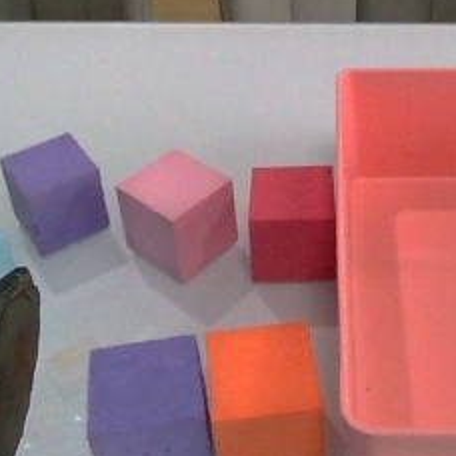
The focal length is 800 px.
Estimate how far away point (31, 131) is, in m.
0.75
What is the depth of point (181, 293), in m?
0.57
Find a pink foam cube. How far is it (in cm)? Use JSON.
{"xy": [175, 205], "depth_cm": 55.7}
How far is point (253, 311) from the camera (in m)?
0.56
